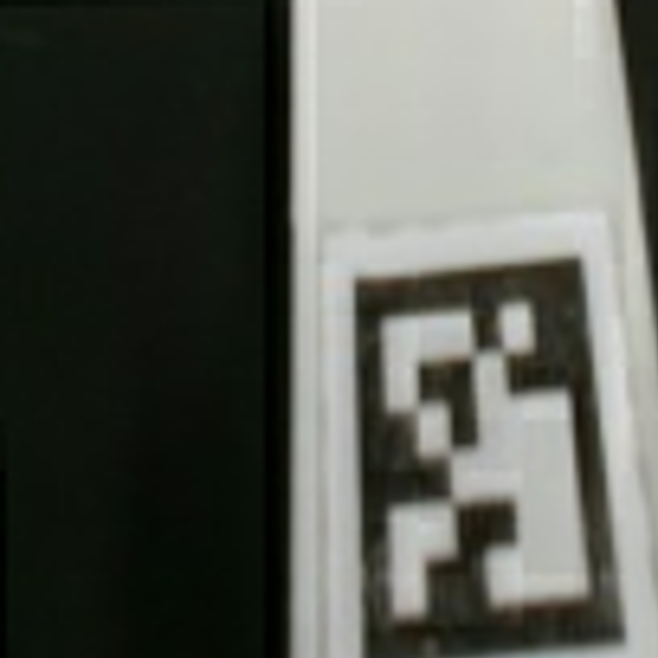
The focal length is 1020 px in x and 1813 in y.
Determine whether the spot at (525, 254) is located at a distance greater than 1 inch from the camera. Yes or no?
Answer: yes
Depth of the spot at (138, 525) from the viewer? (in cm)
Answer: about 11.5 centimetres
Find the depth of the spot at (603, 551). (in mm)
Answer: about 69 millimetres
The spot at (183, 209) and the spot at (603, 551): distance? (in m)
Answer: about 0.071 metres
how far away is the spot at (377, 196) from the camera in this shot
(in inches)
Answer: about 3.1 inches
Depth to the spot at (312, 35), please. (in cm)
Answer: about 8.3 centimetres
